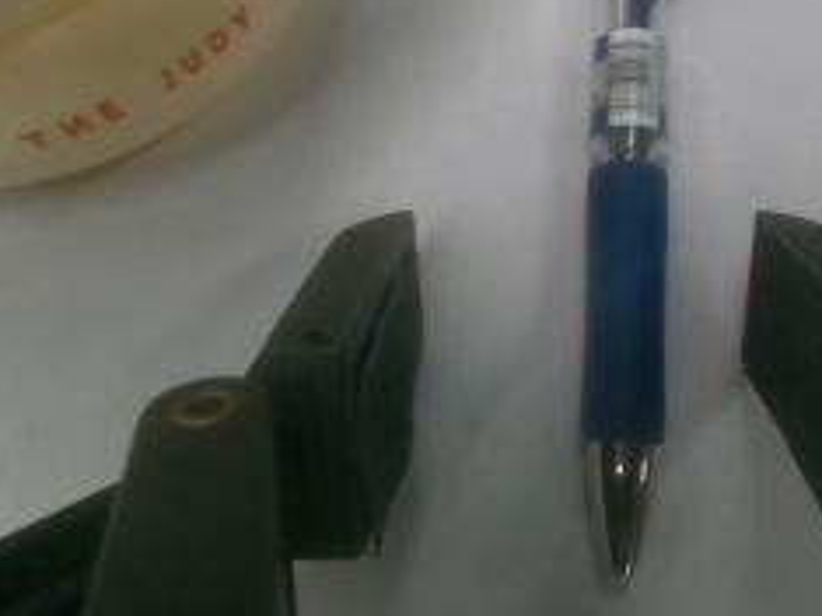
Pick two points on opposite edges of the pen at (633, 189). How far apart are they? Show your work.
Actual span: about 1.1 cm
Edge pixels: (590, 188), (667, 191)
Span in pixels = sqrt((667 - 590)^2 + (191 - 188)^2) = 77 px
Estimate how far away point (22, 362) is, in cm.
10.4
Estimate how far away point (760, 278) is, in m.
0.090
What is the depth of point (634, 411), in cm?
9.9
